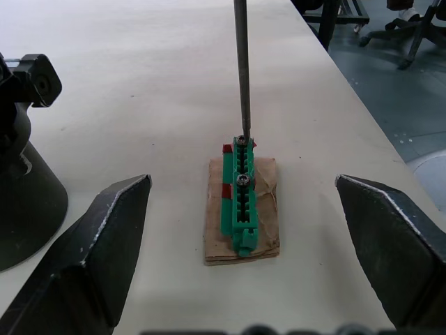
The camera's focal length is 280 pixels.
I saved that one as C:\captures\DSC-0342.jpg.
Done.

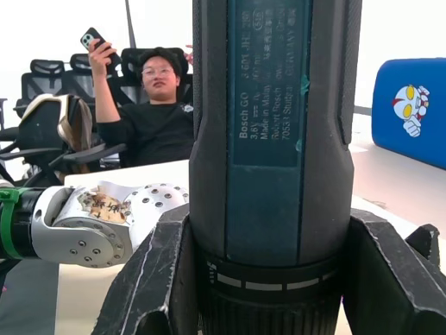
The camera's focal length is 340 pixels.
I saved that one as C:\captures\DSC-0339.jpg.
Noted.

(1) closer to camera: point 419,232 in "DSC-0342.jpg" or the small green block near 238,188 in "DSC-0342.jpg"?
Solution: point 419,232 in "DSC-0342.jpg"
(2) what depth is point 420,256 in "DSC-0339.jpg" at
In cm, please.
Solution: 6.1 cm
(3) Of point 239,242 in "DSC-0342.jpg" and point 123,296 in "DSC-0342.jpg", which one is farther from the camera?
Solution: point 239,242 in "DSC-0342.jpg"
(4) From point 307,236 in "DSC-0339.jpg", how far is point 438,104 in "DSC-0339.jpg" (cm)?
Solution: 64.6 cm
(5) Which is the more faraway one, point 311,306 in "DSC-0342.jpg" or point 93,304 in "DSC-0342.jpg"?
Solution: point 311,306 in "DSC-0342.jpg"
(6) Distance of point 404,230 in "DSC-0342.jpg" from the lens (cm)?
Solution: 6.4 cm
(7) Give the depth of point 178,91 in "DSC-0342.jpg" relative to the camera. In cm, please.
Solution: 16.7 cm
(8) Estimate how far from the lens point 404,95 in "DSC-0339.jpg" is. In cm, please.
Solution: 65.7 cm
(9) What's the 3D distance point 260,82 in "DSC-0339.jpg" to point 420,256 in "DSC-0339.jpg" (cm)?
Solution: 4.5 cm
